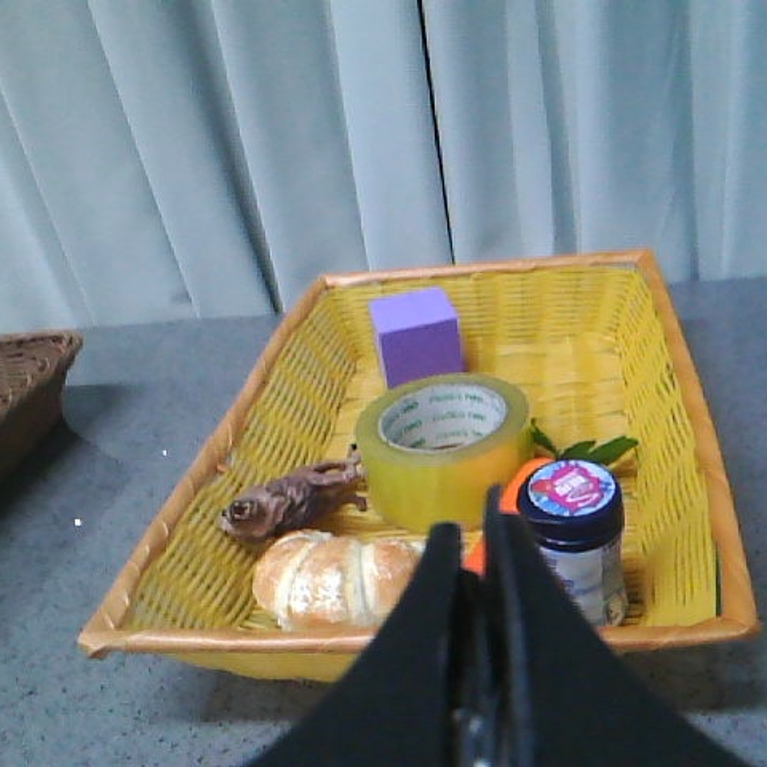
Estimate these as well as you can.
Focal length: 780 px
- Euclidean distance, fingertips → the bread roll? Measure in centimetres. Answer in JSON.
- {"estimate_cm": 27.1}
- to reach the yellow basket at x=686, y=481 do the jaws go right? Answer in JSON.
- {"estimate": true}
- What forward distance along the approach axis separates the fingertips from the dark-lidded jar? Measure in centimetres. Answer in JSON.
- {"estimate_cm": 20.3}
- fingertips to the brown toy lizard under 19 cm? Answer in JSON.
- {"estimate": false}
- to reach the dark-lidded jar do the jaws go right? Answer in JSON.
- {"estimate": true}
